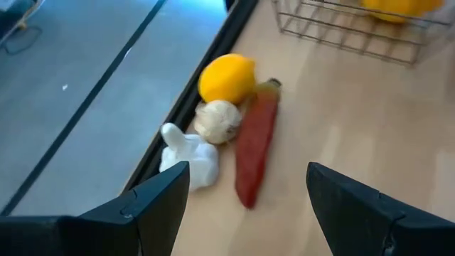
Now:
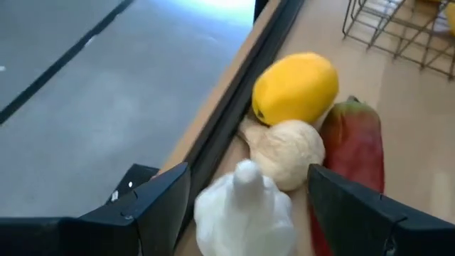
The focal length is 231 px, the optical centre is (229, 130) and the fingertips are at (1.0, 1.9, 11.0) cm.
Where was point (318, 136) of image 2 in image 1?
[231, 108]
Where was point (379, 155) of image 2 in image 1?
[272, 118]
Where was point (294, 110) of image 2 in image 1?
[219, 93]
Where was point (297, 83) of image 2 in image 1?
[219, 76]
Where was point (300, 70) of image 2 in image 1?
[222, 67]
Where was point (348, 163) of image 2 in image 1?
[252, 125]
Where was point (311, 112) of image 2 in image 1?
[232, 93]
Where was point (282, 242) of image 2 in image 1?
[200, 169]
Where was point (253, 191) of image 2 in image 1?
[173, 139]
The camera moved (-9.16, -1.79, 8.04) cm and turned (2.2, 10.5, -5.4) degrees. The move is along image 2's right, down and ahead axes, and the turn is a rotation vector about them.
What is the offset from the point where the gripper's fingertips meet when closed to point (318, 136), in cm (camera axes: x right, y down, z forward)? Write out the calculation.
In image 1: (231, 108)
Lens distortion: small
Corrected for the turn = (231, 108) rotated by (-2.2, -10.5, 5.4) degrees = (190, 115)
Disparity in x = 190 - 318 = -128 px
Pixels from centre = 190 - 229 = -39 px
Depth = (focal length * move right - pixels from centre * move ahead) / disparity = (231 * (-9.16) - (-39) * 8.04) / (-128) = (-2115.96 - (-313.56)) / (-128) = -1802.4 / (-128) = 14.1 cm
Right of the camera = (x - centre x) * depth / focal length = (318 - 229) * 14.1 / 231 = 5.4 cm
Down from the camera = (y - centre y) * depth / focal length = (136 - 130) * 14.1 / 231 = 0.4 cm
From the fingertips = (right, down, depth) - fingertips = (5.4, 0.4, 14.1) - (1.0, 1.9, 11.0) = (4.4, -1.5, 3.1) cm
Between the fingers? no
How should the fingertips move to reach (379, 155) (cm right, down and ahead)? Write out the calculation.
In image 1: (272, 118)
Lens distortion: small
Corrected for the turn = (272, 118) rotated by (-2.2, -10.5, 5.4) degrees = (230, 129)
Disparity in x = 230 - 379 = -149 px
Pixels from centre = 230 - 229 = 1 px
Depth = (focal length * move right - pixels from centre * move ahead) / disparity = (231 * (-9.16) - 1 * 8.04) / (-149) = (-2115.96 - 8.04) / (-149) = -2124 / (-149) = 14.3 cm
Right of the camera = (x - centre x) * depth / focal length = (379 - 229) * 14.3 / 231 = 9.3 cm
Down from the camera = (y - centre y) * depth / focal length = (155 - 130) * 14.3 / 231 = 1.5 cm
From the fingertips = (right, down, depth) - fingertips = (9.3, 1.5, 14.3) - (1.0, 1.9, 11.0) = (8.3, -0.4, 3.3) cm
Between the fingers? no
